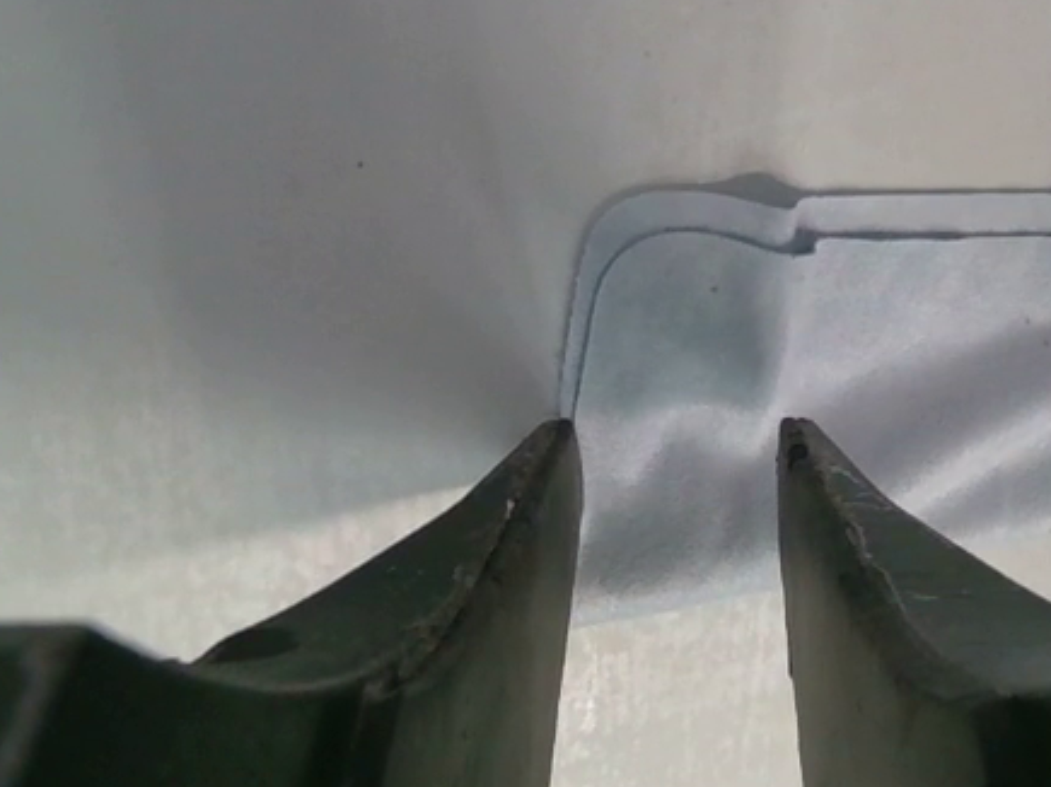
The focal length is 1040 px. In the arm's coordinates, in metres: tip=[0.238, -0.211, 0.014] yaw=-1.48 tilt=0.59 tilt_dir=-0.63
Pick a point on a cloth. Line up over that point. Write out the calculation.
Cloth: pixel (982, 327)
Going straight down, the gripper lands at: (649, 412)
Error right in the picture ~ 0.060 m
Error up in the picture ~ 0.003 m
Picture right, in the arm's axes = (cos(yaw), sin(yaw)) = (cos(-1.48), sin(-1.48)) = (0.091, -0.996)
Picture up, in the arm's axes = (-sin(yaw), cos(yaw)) = (0.996, 0.091)
Move = error right * picture right + error up * picture up = 0.060 * (0.091, -0.996) + 0.003 * (0.996, 0.091) = (0.008, -0.059) m
New position = tip + move = (0.238, -0.211) + (0.008, -0.059) = (0.246, -0.270) m
Length of the move = sqrt(0.008**2 + (-0.059)**2) = 0.060 m
Lined up already (within 0.02 m)? 0.060 >= 0.02, so no
